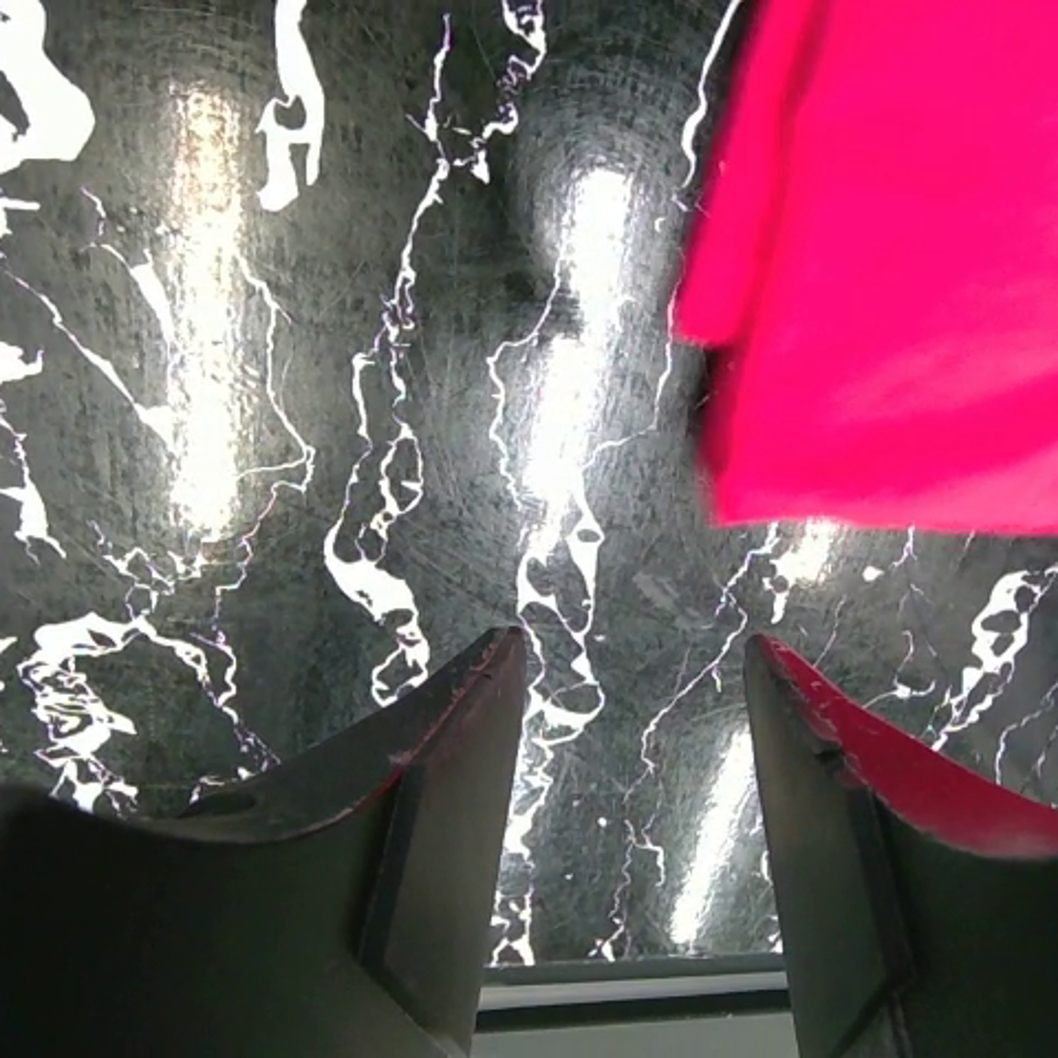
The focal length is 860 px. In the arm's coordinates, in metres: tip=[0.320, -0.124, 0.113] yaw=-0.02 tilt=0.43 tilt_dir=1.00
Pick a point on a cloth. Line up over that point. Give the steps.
Cloth: pixel (1017, 276)
Where the gripper would land: (550, 431)
Error right in the image ≈ 0.120 m
Error up in the image ≈ 0.042 m
Image right, in the arm's axes = (cos(yaw), sin(yaw)) = (cos(-0.02), sin(-0.02)) = (1.000, -0.020)
Image up, in the arm's axes = (-sin(yaw), cos(yaw)) = (0.020, 1.000)
Move = error right × image right + error up × image up = 0.120 × (1.000, -0.020) + 0.042 × (0.020, 1.000) = (0.121, 0.040) m
New position = tip + move = (0.320, -0.124) + (0.121, 0.040) = (0.441, -0.084) m
Length of the move = √(0.121² + 0.040²) = 0.127 m
Lined up before the move (within 0.02 m)? 0.127 ≥ 0.02, so no
